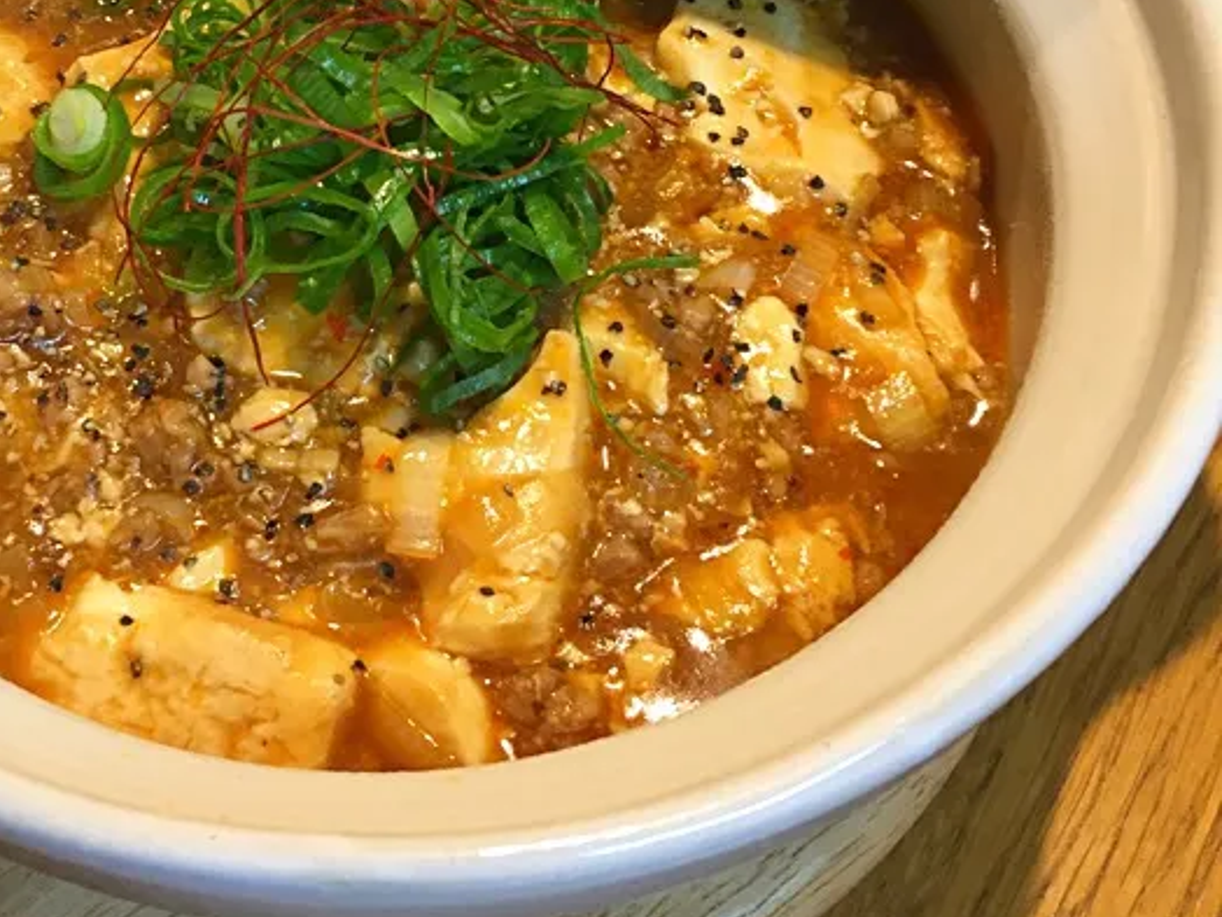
Point (868, 514) sits 10.7 in from the camera.
From the lens, the scallion garnish seen at (378, 129) is about 11.2 in away.
The estimated depth of the tofu cube seen at (197, 675) from the camera is 10.0 in.
The scallion garnish seen at (378, 129) and the tofu cube seen at (197, 675) sit about 2.7 in from each other.
The direct distance between point (66, 341) and point (868, 514) works out to 3.7 in.
The image puts point (390, 38) at a depth of 11.6 in.
Point (472, 619) has a depth from the camera of 10.3 in.
In camera coordinates, point (66, 341) has a depth of 11.1 in.
